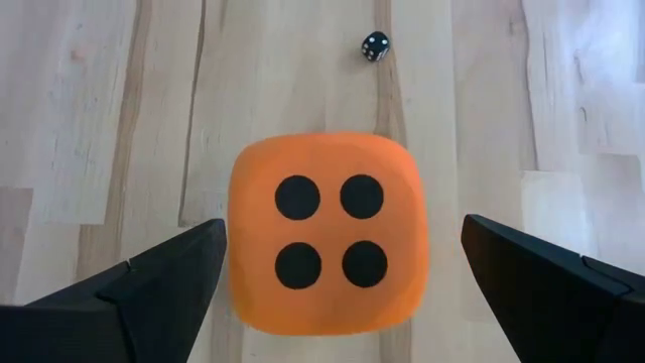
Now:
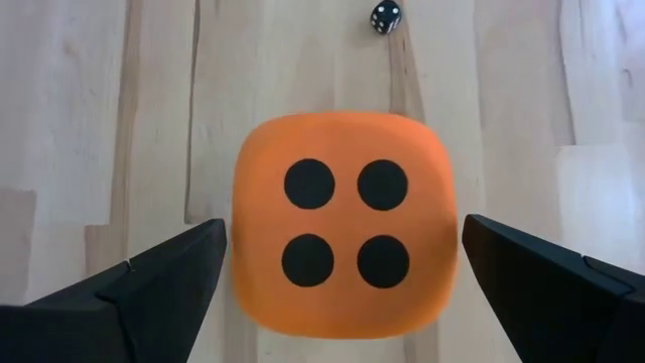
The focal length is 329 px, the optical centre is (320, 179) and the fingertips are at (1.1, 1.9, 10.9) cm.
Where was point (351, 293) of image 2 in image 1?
[337, 293]
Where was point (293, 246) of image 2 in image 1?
[285, 253]
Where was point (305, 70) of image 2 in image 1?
[299, 90]
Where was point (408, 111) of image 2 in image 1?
[392, 131]
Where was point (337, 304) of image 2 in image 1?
[324, 303]
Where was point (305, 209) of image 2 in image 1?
[295, 220]
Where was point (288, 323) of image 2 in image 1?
[280, 321]
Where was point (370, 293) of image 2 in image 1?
[354, 293]
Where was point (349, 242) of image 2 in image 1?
[334, 248]
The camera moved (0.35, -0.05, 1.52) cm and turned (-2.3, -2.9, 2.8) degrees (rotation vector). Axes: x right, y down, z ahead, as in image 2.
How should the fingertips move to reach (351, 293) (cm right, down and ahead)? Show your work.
Same point in image 1: (337, 293)
Lens distortion: small
Corrected for the turn = (337, 293) rotated by (2.3, 2.9, -2.8) degrees = (359, 278)
Parallax in y = 278 - 293 = -15 px
Pixels from centre = 278 - 179 = 99 px
Depth = (focal length · move down - pixels from centre · move ahead) / parallax = (329 · (-0.05) - 99 · 1.52) / (-15) = (-16.45 - 150.48) / (-15) = -166.93 / (-15) = 11.1 cm
Right of the camera = (x - centre x) · depth / focal length = (351 - 320) · 11.1 / 329 = 1.0 cm
Down from the camera = (y - centre y) · depth / focal length = (293 - 179) · 11.1 / 329 = 3.8 cm
Offset = (right, down, depth) - fingertips = (1.0, 3.8, 11.1) - (1.1, 1.9, 10.9) = (-0.1, 1.9, 0.2) cm
Between the fingers? no
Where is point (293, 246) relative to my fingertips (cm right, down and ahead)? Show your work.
Same point in image 1: (285, 253)
Lens distortion: small
Corrected for the turn = (285, 253) rotated by (2.3, 2.9, -2.8) degrees = (305, 240)
Parallax in x = 305 - 293 = 12 px
Pixels from centre = 305 - 320 = -15 px
Depth = (focal length · move right - pixels from centre · move ahead) / parallax = (329 · 0.35 - (-15) · 1.52) / 12 = (115.15 - (-22.8)) / 12 = 137.95 / 12 = 11.5 cm
Right of the camera = (x - centre x) · depth / focal length = (293 - 320) · 11.5 / 329 = -0.9 cm
Down from the camera = (y - centre y) · depth / focal length = (246 - 179) · 11.5 / 329 = 2.3 cm
Offset = (right, down, depth) - fingertips = (-0.9, 2.3, 11.5) - (1.1, 1.9, 10.9) = (-2.0, 0.4, 0.6) cm
Between the fingers? yes
